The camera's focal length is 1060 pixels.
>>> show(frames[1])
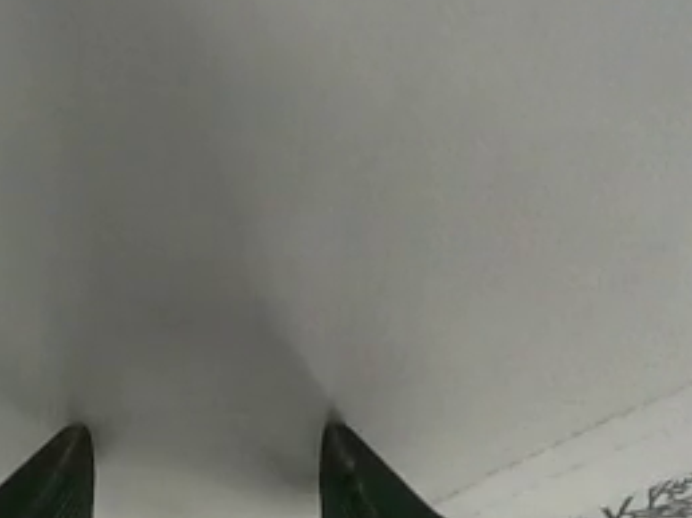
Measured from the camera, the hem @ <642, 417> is 0.15 m away.
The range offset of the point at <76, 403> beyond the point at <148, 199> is 0.02 m.
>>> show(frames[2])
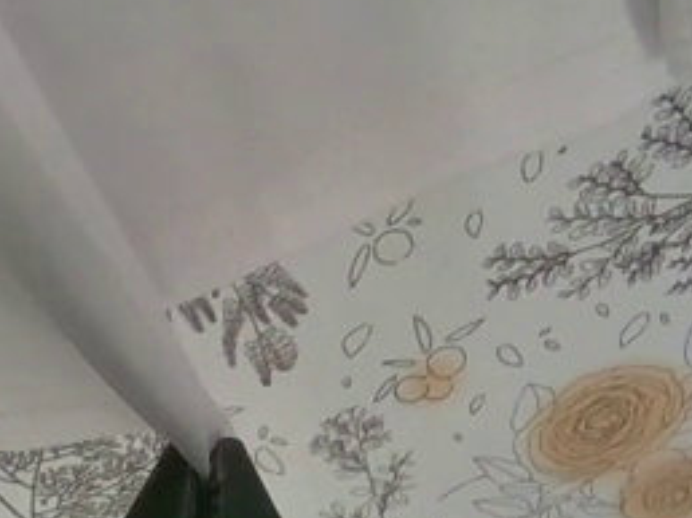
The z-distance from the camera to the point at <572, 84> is 0.19 m.
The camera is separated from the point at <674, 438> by 0.27 m.
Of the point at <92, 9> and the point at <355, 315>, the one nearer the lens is the point at <92, 9>.
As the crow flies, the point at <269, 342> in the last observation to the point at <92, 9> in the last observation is 0.08 m.
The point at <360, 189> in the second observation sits 0.19 m from the camera.
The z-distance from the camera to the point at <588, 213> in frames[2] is 0.21 m.
